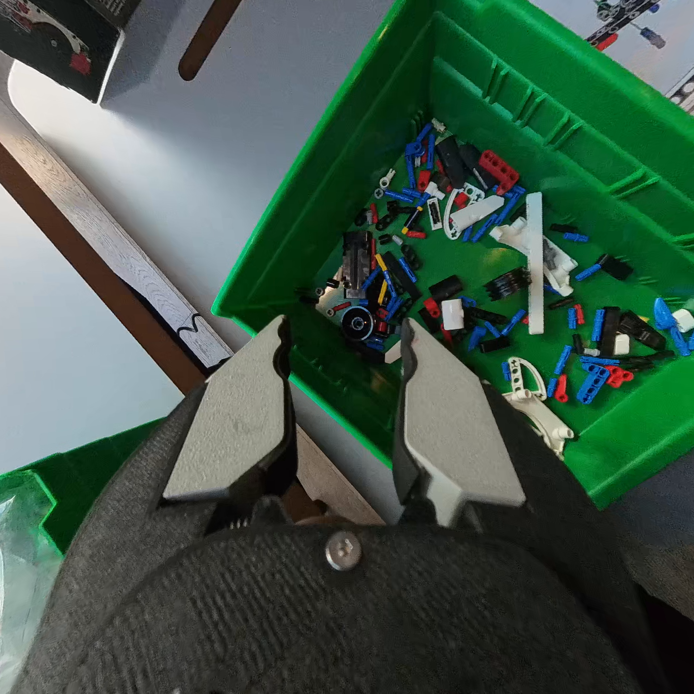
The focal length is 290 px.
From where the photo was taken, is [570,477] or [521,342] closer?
[570,477]

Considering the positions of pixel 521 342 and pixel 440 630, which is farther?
pixel 521 342

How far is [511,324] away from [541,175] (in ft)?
0.340

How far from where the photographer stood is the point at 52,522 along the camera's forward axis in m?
0.149

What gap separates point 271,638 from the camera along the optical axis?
0.041 metres

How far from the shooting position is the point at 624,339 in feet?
0.710

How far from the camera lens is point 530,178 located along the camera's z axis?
202 mm

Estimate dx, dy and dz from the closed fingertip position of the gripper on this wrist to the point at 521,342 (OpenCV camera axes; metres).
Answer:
(0.143, 0.012, 0.087)

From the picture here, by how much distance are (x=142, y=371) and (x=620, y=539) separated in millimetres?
435

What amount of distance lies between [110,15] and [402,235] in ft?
1.053

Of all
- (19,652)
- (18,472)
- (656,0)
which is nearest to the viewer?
(19,652)

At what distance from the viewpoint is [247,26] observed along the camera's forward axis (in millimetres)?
245

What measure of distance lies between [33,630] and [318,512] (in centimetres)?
17.3

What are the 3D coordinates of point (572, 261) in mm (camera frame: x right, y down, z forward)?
(166, -63, 214)

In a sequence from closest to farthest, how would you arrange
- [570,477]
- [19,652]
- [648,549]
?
[570,477] < [19,652] < [648,549]

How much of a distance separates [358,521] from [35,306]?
0.366m

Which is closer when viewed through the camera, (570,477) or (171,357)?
(570,477)

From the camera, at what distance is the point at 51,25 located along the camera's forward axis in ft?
0.766

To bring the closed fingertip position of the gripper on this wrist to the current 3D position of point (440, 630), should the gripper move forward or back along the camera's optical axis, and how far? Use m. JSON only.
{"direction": "back", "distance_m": 0.111}

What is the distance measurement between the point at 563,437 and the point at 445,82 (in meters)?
0.270

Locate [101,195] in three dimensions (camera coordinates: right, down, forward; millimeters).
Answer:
(-259, -160, 308)

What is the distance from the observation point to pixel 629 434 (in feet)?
0.677

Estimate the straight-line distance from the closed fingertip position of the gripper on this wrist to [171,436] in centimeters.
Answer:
9.7

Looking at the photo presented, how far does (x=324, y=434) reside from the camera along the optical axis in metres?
0.299

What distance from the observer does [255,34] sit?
245 millimetres

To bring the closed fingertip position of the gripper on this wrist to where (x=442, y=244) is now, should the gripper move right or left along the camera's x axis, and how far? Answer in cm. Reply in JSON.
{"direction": "right", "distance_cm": 7.9}

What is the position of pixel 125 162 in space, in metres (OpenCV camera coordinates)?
(-0.223, -0.187, 0.294)
